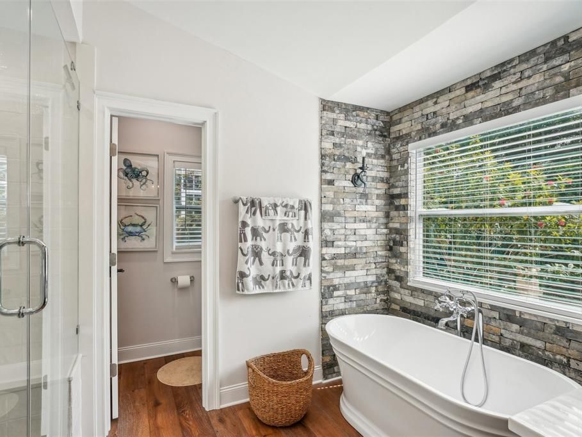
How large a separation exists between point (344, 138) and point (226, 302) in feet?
5.59

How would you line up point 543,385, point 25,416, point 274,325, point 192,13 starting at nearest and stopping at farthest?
point 25,416, point 543,385, point 192,13, point 274,325

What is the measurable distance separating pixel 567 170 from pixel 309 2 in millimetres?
1760

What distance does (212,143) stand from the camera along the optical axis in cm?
242

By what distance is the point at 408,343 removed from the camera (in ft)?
8.57

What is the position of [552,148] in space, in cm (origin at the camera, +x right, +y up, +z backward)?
(155, 42, -206)

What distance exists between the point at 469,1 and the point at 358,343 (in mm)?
2309

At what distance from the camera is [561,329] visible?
6.48 ft

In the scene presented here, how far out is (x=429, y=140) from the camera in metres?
2.80

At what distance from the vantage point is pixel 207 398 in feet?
7.84

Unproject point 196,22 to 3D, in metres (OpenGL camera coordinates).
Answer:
(-0.64, 1.31, -2.20)

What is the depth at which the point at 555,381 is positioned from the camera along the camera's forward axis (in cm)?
175

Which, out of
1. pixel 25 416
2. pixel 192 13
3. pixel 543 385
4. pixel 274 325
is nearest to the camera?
pixel 25 416

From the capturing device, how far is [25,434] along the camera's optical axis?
3.45 ft

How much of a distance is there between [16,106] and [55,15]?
2.43 ft

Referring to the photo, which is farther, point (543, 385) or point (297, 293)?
point (297, 293)

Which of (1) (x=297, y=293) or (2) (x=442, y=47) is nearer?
(2) (x=442, y=47)

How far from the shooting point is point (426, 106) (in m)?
2.84

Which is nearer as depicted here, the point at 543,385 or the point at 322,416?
the point at 543,385

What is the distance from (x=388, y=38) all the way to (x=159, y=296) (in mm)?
2919

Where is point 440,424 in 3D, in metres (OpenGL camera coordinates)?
(0.71, -0.99, -1.64)

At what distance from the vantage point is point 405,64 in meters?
2.29

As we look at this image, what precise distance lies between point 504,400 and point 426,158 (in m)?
1.83
